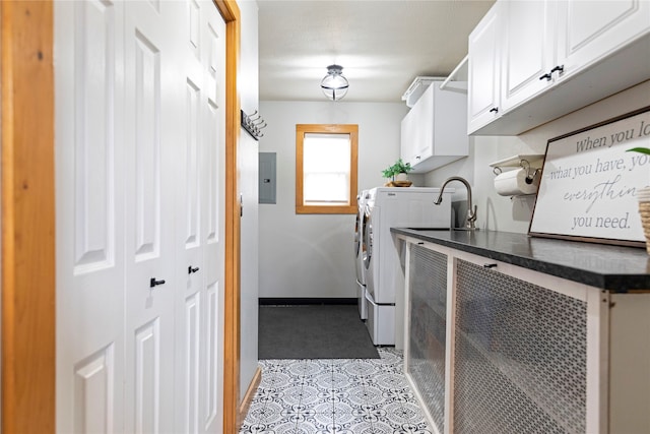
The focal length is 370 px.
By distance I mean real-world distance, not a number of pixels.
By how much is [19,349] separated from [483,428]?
1.37 metres

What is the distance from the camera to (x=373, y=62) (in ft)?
10.4

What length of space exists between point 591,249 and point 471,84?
1.26m

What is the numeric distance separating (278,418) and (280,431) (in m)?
0.12

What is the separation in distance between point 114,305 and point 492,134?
2157mm

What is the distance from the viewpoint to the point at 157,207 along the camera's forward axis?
1.03 metres

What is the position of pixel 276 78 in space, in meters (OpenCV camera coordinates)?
(-0.47, -1.34, 3.59)

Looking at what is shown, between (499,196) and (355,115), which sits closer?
(499,196)

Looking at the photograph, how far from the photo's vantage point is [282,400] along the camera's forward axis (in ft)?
7.00

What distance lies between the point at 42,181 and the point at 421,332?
6.42 feet

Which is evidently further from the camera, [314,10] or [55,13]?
[314,10]

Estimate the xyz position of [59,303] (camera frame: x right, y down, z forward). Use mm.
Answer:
(-452, 147, 632)

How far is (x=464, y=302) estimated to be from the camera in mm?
1481

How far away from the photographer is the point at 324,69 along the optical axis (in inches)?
132

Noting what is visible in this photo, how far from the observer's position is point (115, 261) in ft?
2.68

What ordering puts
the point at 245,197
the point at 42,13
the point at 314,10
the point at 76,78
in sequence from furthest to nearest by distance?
the point at 314,10, the point at 245,197, the point at 76,78, the point at 42,13

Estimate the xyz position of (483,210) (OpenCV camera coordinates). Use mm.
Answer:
(1173, -45, 2740)

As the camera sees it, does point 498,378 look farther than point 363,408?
No

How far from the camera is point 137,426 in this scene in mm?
942

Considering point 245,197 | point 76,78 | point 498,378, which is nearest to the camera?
point 76,78

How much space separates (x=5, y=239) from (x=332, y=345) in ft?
9.01

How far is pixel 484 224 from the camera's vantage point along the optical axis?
8.93 feet

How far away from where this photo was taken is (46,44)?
1.90 ft
